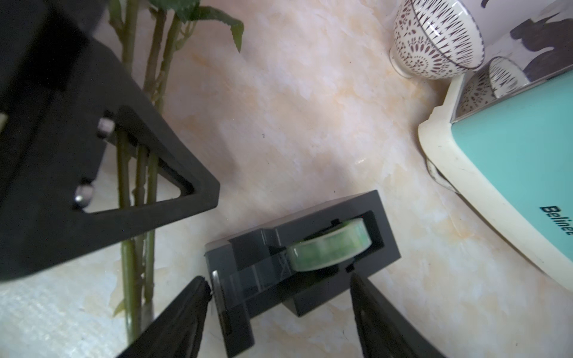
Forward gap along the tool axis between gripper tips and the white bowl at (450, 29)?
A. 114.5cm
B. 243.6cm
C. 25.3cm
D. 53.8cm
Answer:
C. 25.3cm
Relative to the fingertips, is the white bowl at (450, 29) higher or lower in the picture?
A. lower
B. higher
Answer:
B. higher
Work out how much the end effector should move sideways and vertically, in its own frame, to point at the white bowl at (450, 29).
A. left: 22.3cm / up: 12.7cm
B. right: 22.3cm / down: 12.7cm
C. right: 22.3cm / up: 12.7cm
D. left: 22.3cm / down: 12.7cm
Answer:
C. right: 22.3cm / up: 12.7cm
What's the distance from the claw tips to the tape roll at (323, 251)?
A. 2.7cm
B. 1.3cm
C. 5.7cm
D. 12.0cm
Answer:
A. 2.7cm
